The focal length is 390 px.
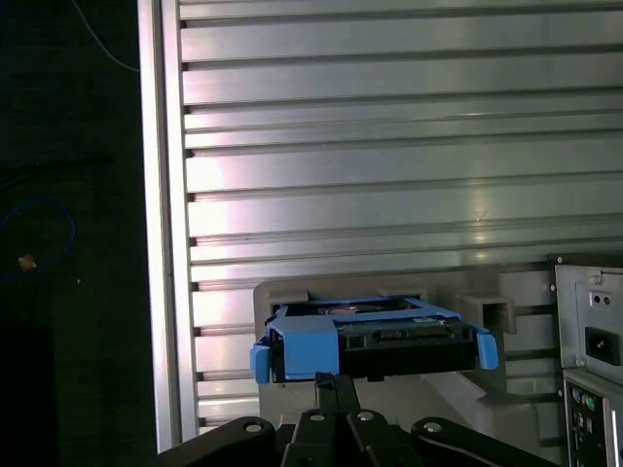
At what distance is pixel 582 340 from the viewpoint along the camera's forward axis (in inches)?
12.85

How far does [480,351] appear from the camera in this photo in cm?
18.2

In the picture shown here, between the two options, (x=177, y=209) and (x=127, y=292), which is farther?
(x=127, y=292)

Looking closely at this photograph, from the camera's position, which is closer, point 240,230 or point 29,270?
point 240,230

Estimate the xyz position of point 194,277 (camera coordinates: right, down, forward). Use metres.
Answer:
(-0.104, 0.035, 0.340)

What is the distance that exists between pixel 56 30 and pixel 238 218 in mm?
1261

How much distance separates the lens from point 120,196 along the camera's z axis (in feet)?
3.791

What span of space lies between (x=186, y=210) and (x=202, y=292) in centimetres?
7.4

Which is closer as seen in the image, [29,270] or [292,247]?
[292,247]

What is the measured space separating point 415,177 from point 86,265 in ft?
3.672

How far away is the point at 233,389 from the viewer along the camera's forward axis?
33.8 cm

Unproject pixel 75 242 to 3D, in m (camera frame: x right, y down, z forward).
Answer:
(-0.712, 0.014, 1.149)

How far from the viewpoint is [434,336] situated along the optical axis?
7.45 inches

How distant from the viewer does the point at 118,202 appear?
1.155 meters

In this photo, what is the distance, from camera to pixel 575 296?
332 mm

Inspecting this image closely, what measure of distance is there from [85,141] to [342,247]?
1.129 meters

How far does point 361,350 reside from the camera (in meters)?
0.188

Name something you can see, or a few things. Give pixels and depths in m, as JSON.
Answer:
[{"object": "disk", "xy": [389, 345], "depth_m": 0.188}]
